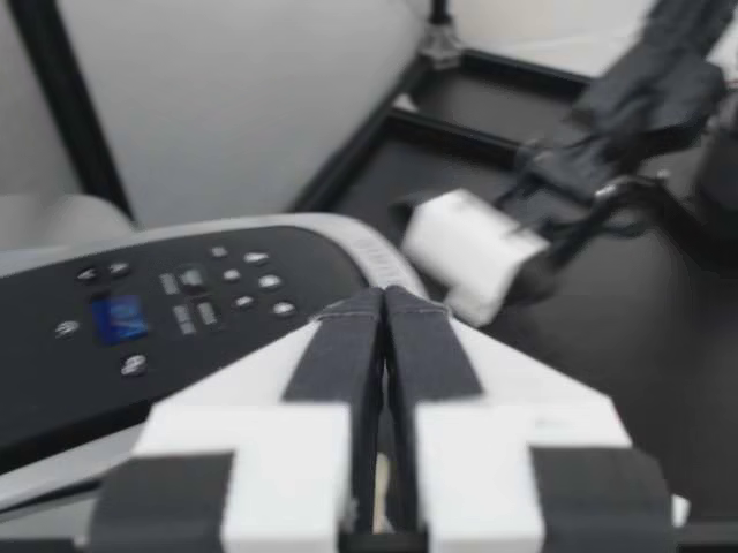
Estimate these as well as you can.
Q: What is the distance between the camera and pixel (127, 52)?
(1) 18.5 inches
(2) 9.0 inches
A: (1) 18.5 inches
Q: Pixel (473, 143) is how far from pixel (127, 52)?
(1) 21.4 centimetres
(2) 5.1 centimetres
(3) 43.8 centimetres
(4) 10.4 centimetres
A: (3) 43.8 centimetres
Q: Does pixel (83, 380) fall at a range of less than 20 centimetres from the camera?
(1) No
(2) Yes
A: (1) No
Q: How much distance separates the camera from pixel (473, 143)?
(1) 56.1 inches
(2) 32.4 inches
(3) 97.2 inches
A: (2) 32.4 inches
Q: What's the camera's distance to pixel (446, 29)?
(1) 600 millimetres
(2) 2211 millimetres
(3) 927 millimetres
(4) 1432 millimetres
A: (3) 927 millimetres
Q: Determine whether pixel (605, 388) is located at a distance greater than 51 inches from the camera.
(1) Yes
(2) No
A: (2) No
